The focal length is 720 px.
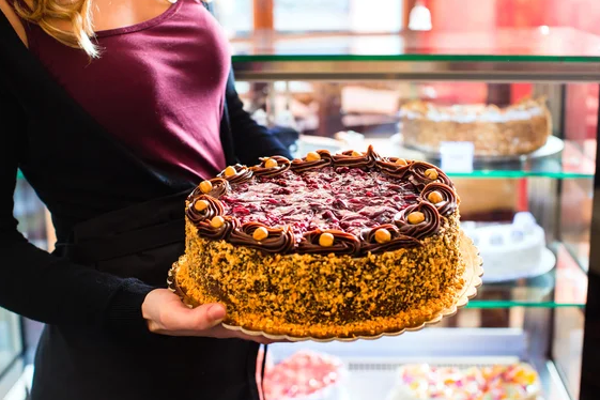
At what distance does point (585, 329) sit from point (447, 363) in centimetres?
70

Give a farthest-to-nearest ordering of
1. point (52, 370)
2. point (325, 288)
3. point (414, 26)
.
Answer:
point (414, 26)
point (52, 370)
point (325, 288)

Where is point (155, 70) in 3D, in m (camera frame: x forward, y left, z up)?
(1.46, 0.29, 0.26)

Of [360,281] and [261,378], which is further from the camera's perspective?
[261,378]

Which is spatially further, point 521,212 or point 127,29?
point 521,212

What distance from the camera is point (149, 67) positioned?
4.76ft

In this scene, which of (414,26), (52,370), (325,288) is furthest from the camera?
(414,26)

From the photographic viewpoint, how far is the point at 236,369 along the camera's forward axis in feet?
5.42

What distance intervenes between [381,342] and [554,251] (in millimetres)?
729

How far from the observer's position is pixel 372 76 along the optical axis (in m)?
1.96

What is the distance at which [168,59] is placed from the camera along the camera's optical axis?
4.95 feet

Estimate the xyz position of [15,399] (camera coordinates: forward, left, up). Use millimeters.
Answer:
(2605, 1031, -723)

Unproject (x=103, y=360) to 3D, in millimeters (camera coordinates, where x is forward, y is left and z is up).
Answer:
(1546, 423, -346)

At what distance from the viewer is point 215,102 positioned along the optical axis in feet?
5.36

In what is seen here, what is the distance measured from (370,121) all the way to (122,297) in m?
1.48

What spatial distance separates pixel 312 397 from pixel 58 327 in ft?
4.20

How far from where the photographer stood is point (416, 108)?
2.50 m

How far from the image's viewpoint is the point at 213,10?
1836 millimetres

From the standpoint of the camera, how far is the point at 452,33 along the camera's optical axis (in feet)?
7.85

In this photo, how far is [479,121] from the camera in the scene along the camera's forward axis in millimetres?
2414

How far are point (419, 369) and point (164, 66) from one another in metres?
1.70

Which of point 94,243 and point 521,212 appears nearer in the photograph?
point 94,243

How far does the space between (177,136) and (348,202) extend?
385 mm
